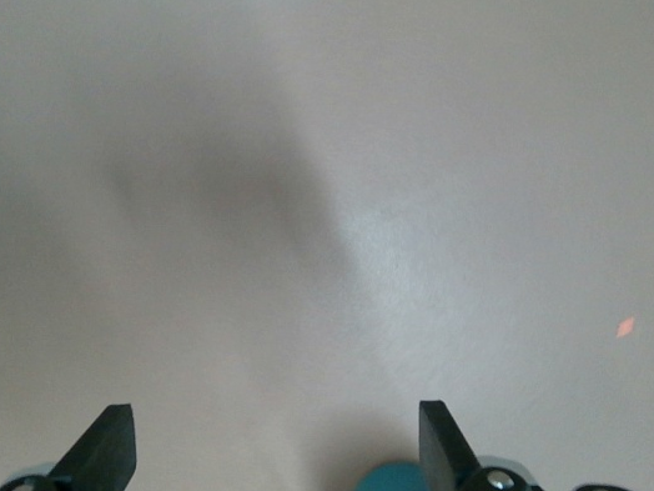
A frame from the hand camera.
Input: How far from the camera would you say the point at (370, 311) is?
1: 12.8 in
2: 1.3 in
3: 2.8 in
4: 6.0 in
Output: 1
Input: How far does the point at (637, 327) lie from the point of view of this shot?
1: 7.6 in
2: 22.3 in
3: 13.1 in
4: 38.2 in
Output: 3
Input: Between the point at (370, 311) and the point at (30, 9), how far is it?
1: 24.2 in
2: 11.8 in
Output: 2
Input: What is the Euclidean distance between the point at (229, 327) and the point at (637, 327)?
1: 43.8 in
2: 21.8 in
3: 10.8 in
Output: 3
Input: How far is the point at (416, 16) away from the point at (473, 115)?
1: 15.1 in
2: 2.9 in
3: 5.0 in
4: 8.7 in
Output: 2
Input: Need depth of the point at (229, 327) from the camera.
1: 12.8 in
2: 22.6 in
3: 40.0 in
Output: 1
